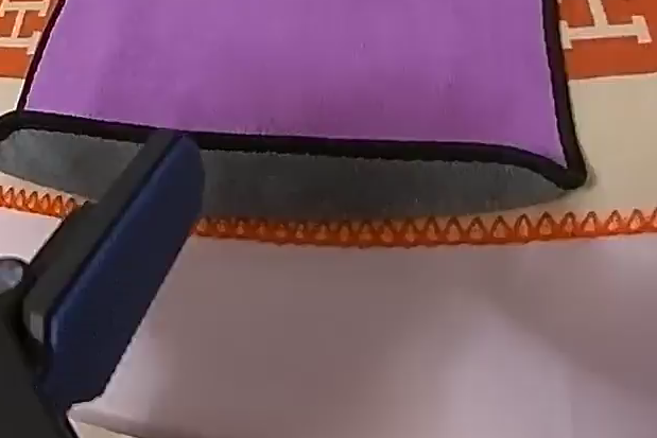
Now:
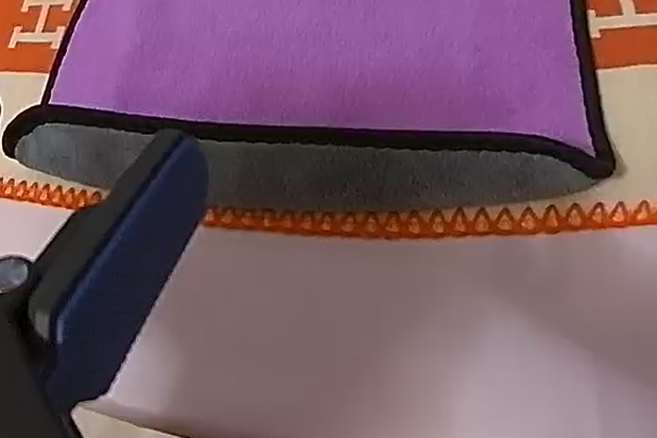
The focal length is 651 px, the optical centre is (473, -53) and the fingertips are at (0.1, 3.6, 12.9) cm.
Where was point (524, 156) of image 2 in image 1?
[495, 167]
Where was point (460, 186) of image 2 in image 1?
[435, 196]
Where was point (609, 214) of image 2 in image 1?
[586, 224]
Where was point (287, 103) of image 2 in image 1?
[265, 112]
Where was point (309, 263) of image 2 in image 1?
[295, 271]
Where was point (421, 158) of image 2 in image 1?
[396, 168]
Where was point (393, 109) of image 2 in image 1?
[369, 119]
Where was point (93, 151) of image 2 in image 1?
[71, 158]
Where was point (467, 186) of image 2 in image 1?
[442, 196]
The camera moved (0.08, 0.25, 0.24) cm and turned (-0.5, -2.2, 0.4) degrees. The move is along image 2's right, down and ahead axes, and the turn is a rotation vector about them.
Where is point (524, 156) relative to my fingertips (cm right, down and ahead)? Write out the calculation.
Match in image 1: (495, 167)
Lens distortion: small
Corrected for the turn = (495, 167) rotated by (0.5, 2.2, -0.4) degrees = (521, 161)
Disparity in y = 161 - 156 = 5 px, too small to triangulate
Depth by eye: about 23.9 cm
Right of the camera: about 1.9 cm
Down from the camera: about 8.0 cm
Offset = (right, down, depth) - fingertips = (1.9, 8.0, 23.9) - (0.1, 3.6, 12.9) = (1.8, 4.4, 11.0) cm
Between the fingers? no
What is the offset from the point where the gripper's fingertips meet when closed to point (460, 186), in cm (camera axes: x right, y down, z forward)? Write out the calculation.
Match in image 1: (435, 196)
Lens distortion: too large to triangulate
Depth by eye: about 25.2 cm
Right of the camera: about -0.5 cm
Down from the camera: about 9.7 cm
Offset = (right, down, depth) - fingertips = (-0.5, 9.7, 25.2) - (0.1, 3.6, 12.9) = (-0.6, 6.1, 12.3) cm
Between the fingers? no
